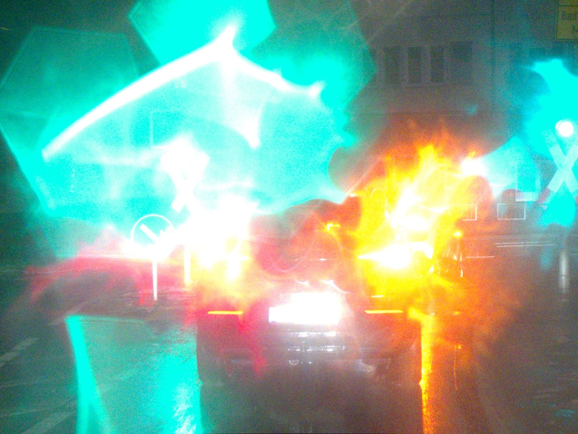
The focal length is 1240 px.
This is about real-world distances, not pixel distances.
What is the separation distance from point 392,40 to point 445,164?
8.68m

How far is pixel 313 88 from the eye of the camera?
4160 cm

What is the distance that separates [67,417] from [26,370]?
2143mm

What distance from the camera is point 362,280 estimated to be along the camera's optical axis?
920cm

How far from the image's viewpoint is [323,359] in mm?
9116

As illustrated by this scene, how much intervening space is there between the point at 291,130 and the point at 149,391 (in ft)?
108

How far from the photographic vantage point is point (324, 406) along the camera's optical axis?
29.7 ft

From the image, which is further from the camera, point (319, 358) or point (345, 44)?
point (345, 44)

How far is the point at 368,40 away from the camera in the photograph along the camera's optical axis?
41.1 m

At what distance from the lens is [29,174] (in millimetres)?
41683

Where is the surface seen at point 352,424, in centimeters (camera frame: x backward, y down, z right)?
(-848, 141, 44)

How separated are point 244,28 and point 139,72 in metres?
3.96

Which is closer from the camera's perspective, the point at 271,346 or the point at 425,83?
the point at 271,346

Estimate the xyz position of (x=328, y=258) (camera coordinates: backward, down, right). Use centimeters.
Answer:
(-914, 31, 30)

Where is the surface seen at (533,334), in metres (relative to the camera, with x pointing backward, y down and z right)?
(-12.12, 1.14, 2.39)

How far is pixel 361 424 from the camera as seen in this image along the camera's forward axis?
898 cm

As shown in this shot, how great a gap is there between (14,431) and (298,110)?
112 feet

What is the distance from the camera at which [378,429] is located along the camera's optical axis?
8.84 meters

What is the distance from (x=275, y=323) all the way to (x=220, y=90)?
33446 millimetres

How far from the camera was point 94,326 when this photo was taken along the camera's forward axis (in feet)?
47.6

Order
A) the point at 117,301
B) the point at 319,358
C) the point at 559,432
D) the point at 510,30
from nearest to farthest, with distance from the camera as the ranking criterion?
the point at 559,432, the point at 319,358, the point at 117,301, the point at 510,30

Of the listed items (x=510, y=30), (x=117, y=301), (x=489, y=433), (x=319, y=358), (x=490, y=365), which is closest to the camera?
(x=489, y=433)

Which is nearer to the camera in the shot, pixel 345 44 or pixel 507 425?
pixel 507 425
